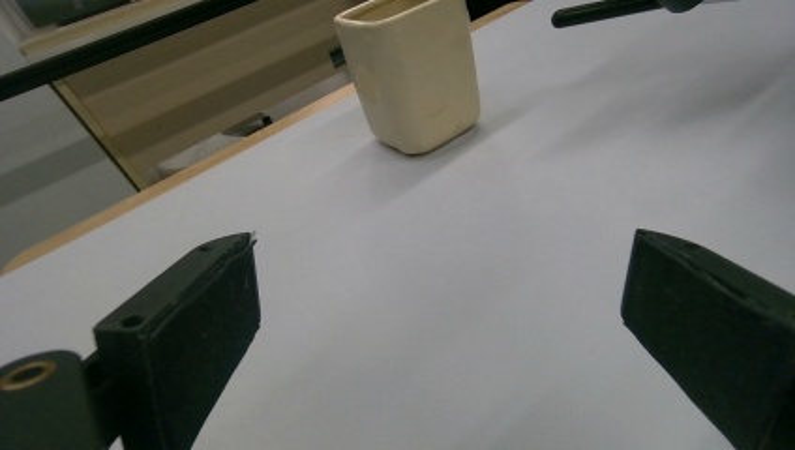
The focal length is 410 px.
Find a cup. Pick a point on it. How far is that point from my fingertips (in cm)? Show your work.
Where the fingertips would meet: at (432, 251), depth ~ 11.4 cm
Cup: at (404, 36), depth ~ 27.1 cm
Ahead = object depth - fingertip depth = 27.1 - 11.4 = 15.7 cm
Right of the fingertips ~ -0.6 cm
Down from the fingertips ~ -13.3 cm
Distance = sqrt(ahead**2 + right**2 + down**2) = sqrt(15.7**2 + (-0.6)**2 + (-13.3)**2) = 20.6 cm
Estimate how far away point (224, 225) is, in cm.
33.5
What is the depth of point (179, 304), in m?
0.066
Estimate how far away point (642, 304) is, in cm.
9.0
